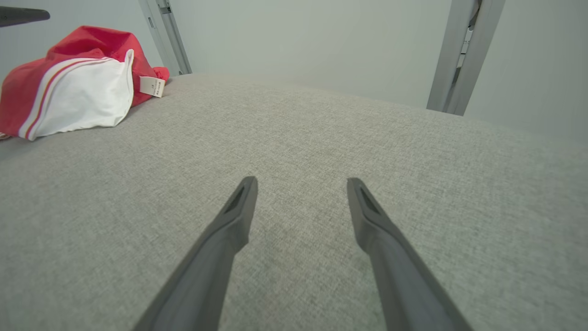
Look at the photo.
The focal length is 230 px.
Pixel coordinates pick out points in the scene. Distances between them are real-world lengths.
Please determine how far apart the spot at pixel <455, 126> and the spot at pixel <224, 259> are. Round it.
roughly 9 inches

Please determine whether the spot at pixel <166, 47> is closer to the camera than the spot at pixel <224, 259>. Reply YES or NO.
NO

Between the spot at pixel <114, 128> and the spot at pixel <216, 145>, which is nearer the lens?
the spot at pixel <216, 145>

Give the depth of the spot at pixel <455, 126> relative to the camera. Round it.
roughly 8 inches

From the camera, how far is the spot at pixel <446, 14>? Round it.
roughly 16 inches

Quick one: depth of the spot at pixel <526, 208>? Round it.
roughly 5 inches

